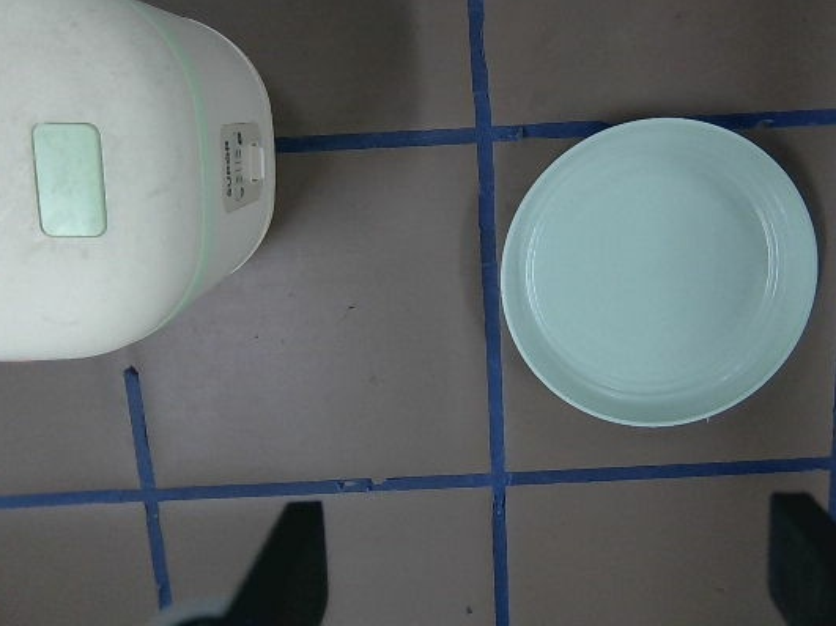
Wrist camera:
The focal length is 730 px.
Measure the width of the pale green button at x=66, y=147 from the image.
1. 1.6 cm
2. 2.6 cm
2.
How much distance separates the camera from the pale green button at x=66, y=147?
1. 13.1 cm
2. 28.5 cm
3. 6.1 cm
2.
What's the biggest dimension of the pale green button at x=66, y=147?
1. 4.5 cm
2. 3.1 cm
1.
